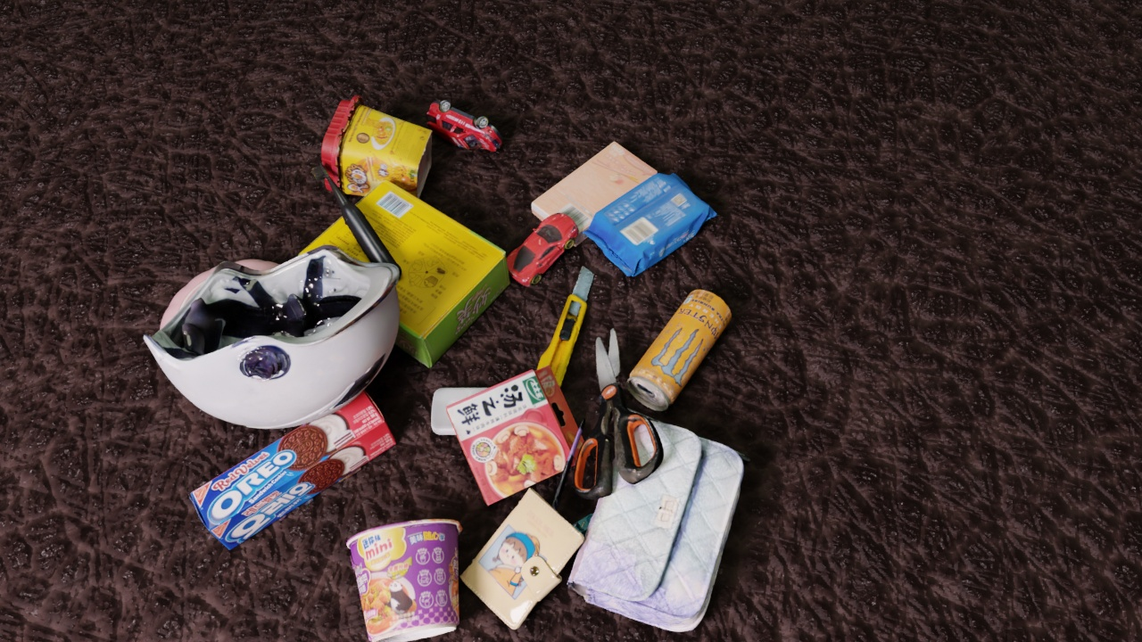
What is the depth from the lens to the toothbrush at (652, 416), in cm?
91.1
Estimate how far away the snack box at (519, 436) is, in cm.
87.7
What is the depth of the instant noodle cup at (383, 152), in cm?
109.4
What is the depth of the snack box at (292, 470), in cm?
87.7
